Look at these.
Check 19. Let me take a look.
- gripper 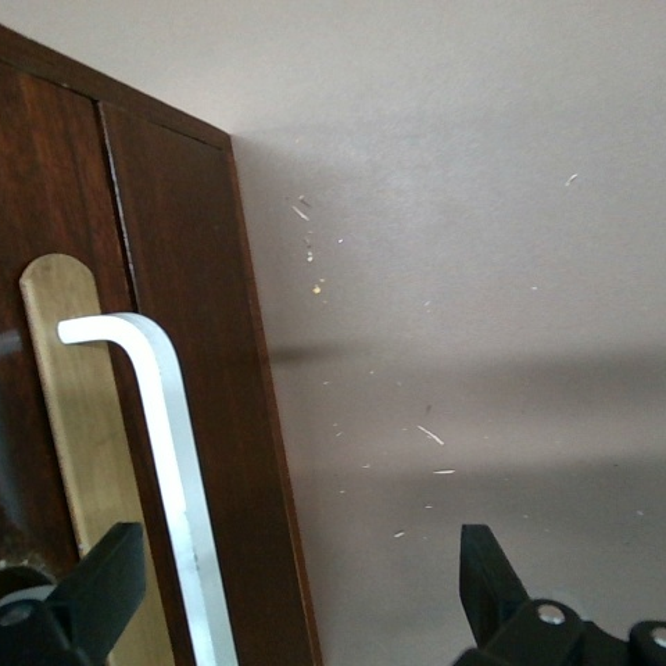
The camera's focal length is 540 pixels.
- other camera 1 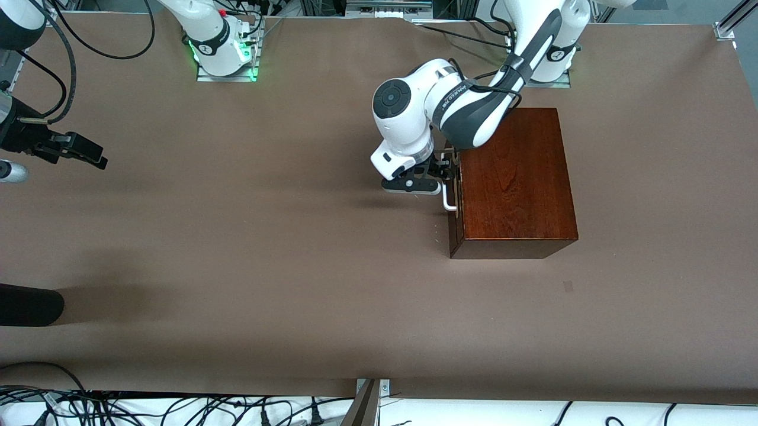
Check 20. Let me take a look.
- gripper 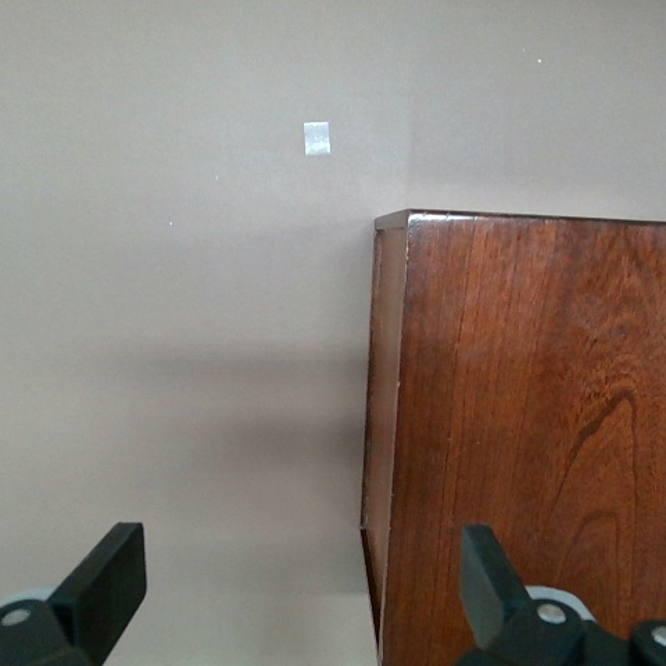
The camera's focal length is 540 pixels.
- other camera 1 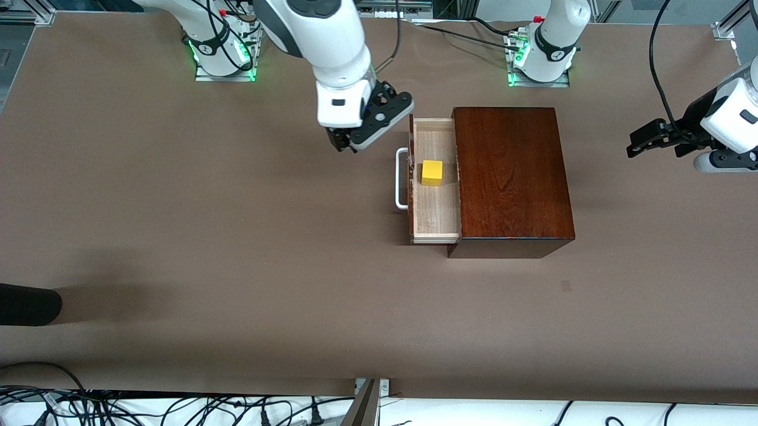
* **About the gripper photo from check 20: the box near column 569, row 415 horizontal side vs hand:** right
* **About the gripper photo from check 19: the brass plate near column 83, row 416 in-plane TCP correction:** 3 inches to the left, then 2 inches up
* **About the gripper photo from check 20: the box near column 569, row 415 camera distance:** 14 inches
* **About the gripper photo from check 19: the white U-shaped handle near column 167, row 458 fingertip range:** 2 inches
